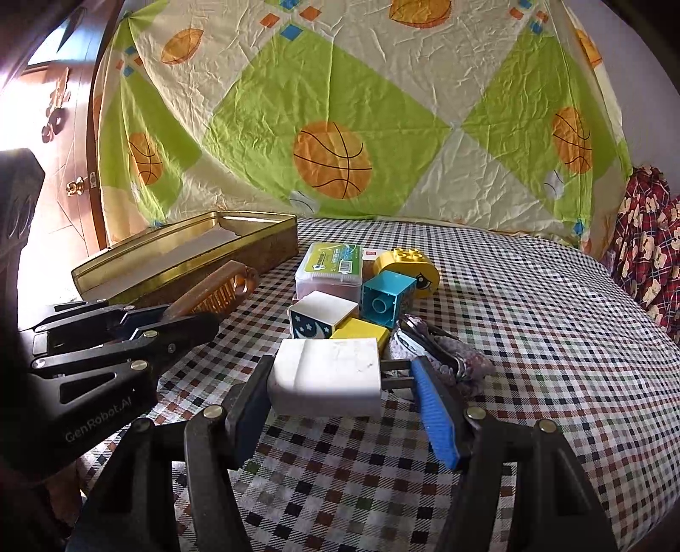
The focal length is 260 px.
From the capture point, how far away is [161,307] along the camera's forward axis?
0.127m

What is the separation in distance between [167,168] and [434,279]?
65.8 cm

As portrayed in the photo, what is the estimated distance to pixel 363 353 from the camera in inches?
4.41

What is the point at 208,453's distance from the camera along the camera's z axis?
0.174 ft

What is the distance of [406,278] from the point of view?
214mm

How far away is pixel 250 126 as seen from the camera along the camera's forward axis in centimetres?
43.1

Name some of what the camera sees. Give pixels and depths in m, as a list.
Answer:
- white plug adapter (327, 376): 0.101 m
- checked tablecloth (553, 306): 0.228 m

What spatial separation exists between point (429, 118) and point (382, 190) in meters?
0.174

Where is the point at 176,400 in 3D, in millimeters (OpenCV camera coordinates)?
(-105, 68, 129)

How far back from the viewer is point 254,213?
377 mm

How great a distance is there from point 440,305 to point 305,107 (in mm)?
435

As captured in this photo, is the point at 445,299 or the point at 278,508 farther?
the point at 445,299

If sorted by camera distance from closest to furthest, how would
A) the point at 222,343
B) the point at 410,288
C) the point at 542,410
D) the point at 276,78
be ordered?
the point at 542,410 < the point at 222,343 < the point at 410,288 < the point at 276,78

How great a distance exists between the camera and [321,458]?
10.7cm

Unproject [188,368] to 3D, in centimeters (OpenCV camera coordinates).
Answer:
(-10.7, 5.3, 15.4)

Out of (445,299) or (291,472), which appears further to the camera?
(445,299)

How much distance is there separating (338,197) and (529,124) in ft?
1.452

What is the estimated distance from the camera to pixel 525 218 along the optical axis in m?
0.436
